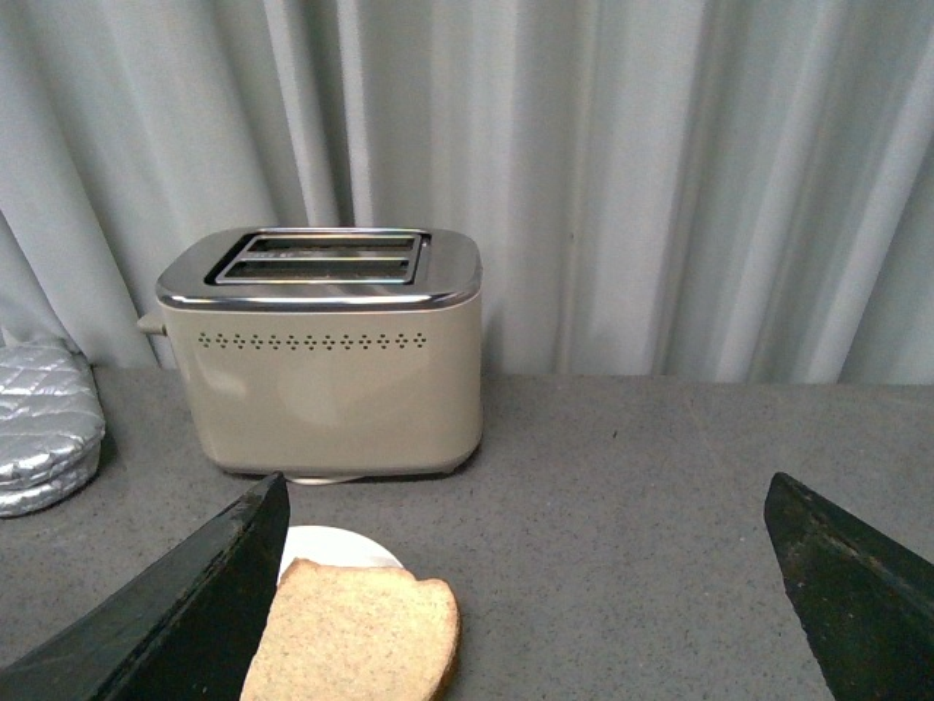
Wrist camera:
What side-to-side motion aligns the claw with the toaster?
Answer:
Left: 11.3 centimeters.
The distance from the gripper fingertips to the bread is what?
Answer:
About 30.4 centimeters.
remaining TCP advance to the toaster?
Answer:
About 29.8 centimeters.
